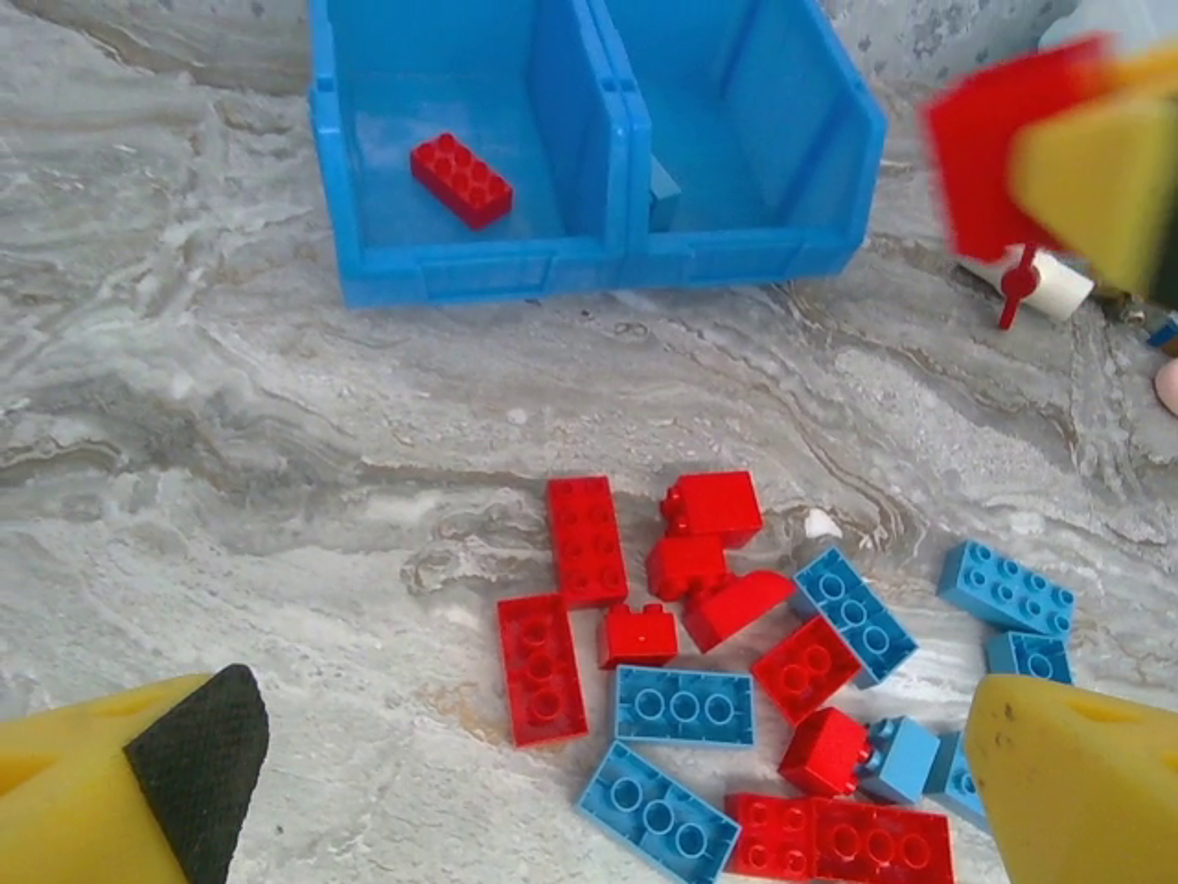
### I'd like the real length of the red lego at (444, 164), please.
Physically, the red lego at (444, 164) is about 70mm in length.

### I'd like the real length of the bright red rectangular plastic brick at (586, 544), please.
Physically, the bright red rectangular plastic brick at (586, 544) is about 64mm in length.

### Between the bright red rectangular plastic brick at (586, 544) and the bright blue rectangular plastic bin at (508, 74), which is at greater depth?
Checking the bright red rectangular plastic brick at (586, 544) against the bright blue rectangular plastic bin at (508, 74), the farther from the camera turns out to be the bright blue rectangular plastic bin.

